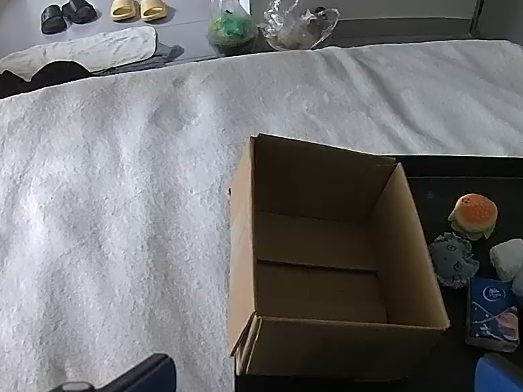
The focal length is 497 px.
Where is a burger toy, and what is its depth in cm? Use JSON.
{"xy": [475, 215], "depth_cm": 48.5}
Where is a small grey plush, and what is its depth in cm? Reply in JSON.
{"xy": [455, 260], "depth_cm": 46.0}
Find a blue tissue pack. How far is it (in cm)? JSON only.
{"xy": [494, 315], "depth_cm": 42.0}
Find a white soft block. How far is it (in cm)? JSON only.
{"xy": [510, 258], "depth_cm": 45.7}
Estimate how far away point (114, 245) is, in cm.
47.9
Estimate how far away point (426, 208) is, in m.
0.53
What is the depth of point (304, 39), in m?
1.46
